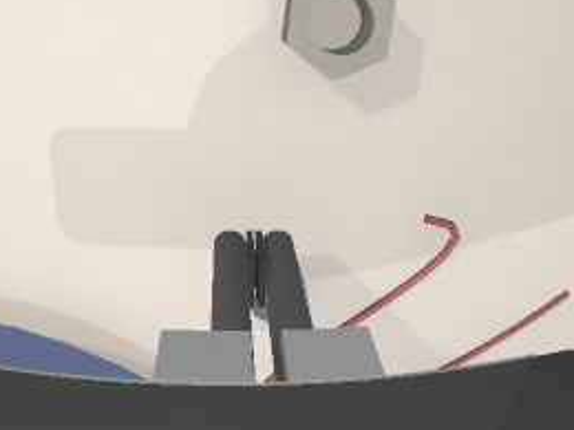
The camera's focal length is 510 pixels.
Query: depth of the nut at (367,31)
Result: Close to 15.4 centimetres.
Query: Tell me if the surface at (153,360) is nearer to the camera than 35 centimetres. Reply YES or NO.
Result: YES
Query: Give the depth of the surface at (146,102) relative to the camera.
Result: Close to 16.7 centimetres.
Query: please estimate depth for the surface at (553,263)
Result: Estimated at 21.4 centimetres.
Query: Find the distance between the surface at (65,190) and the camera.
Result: Close to 17.7 centimetres.
